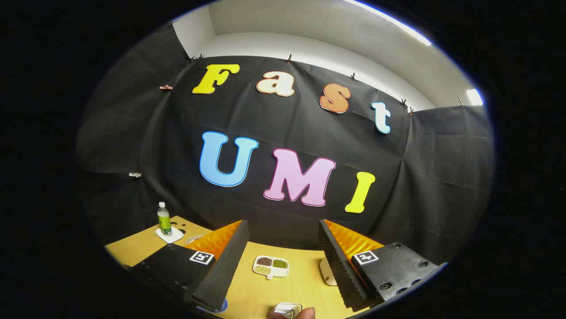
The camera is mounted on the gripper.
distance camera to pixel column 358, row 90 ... 75.2cm
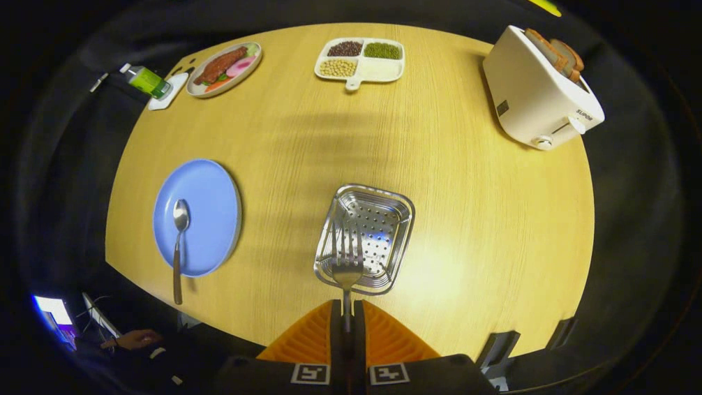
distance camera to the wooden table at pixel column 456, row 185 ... 29.0cm
